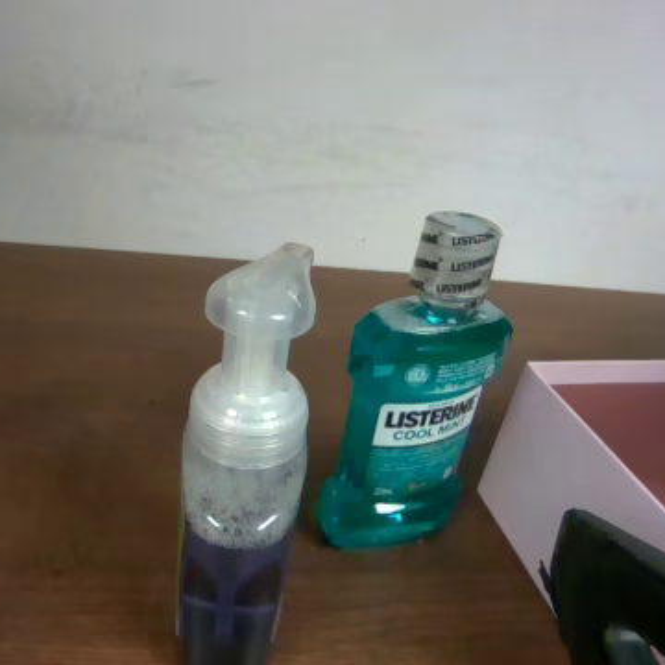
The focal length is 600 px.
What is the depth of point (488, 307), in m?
0.263
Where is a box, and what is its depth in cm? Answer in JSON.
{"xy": [612, 423], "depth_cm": 33.0}
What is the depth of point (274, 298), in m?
0.185
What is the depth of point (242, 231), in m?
0.612
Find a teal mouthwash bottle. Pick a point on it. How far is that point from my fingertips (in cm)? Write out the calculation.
Where the fingertips would meet: at (263, 546), depth ≈ 9.5 cm
Teal mouthwash bottle: at (433, 335), depth ≈ 24.6 cm
Ahead = object depth − fingertip depth = 24.6 − 9.5 = 15.1 cm
Right of the fingertips ≈ 6.8 cm
Down from the fingertips ≈ -3.3 cm
Straight-line distance = √(ahead² + right² + down²) = √(15.1² + 6.8² + (-3.3)²) = 16.9 cm
